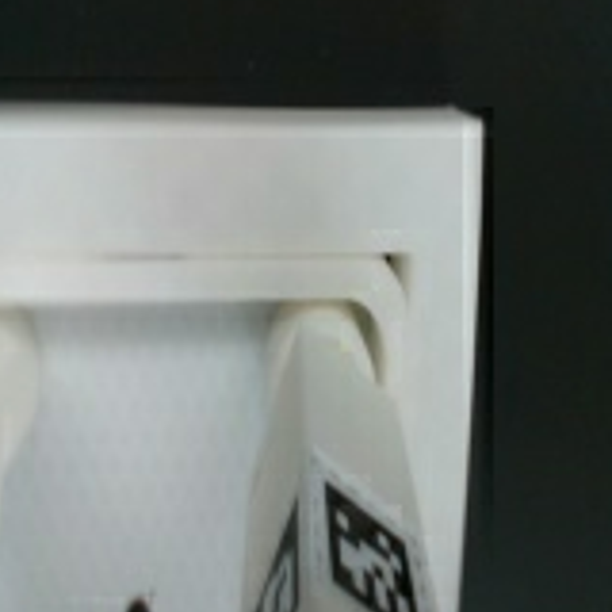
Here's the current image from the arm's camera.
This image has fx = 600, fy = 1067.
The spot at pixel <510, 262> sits 20.5 centimetres from the camera.
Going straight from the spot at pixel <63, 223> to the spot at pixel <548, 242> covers 15.3 centimetres.
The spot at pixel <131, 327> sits 19.6 centimetres from the camera.
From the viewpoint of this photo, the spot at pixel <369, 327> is 17.7 centimetres away.
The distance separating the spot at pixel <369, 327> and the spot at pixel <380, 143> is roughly 3.1 centimetres.
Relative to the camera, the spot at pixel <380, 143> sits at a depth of 16.7 centimetres.
